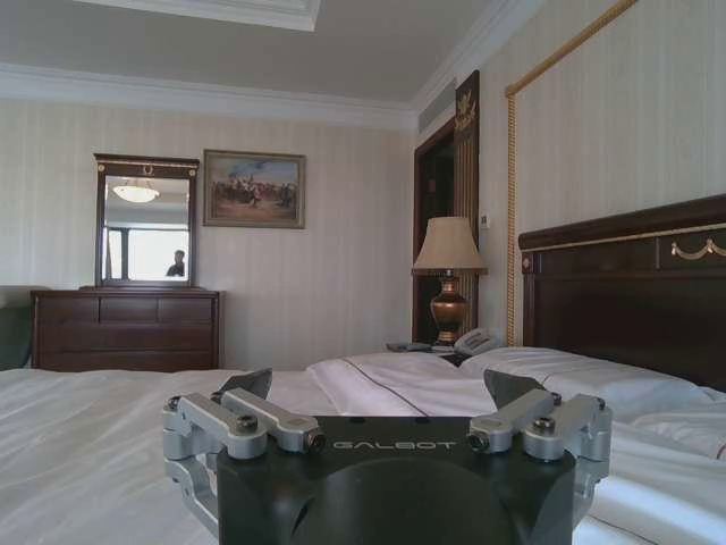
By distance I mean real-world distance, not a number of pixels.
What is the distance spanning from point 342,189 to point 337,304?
980 millimetres

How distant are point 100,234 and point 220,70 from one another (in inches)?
59.53

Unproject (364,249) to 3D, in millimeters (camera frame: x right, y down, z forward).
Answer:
(62, -233, 3802)

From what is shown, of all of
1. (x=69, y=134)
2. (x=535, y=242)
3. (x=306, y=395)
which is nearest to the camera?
(x=306, y=395)

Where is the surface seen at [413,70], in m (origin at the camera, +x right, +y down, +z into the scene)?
(0.414, -1.521, 3.271)

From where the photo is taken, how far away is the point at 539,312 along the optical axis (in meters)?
2.026

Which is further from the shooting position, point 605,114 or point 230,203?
point 230,203

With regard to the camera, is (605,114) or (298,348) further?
(298,348)

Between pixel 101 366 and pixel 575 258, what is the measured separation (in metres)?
2.876

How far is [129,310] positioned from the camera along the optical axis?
9.690 feet

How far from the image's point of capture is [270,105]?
364.8 centimetres

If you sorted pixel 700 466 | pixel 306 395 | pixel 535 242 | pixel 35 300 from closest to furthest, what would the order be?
pixel 700 466
pixel 306 395
pixel 535 242
pixel 35 300

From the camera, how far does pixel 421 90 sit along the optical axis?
3.572m

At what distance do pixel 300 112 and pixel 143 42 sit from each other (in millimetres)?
1245

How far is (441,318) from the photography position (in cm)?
253.7

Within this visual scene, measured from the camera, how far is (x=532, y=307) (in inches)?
80.72

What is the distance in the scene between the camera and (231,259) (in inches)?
140.50

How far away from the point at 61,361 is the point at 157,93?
2.102 m

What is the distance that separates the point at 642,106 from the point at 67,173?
143.53 inches

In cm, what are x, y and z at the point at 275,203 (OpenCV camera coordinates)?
(-67.4, -59.6, 364.3)

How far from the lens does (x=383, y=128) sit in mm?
3862

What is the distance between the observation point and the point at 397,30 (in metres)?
2.758

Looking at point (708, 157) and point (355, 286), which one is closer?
point (708, 157)
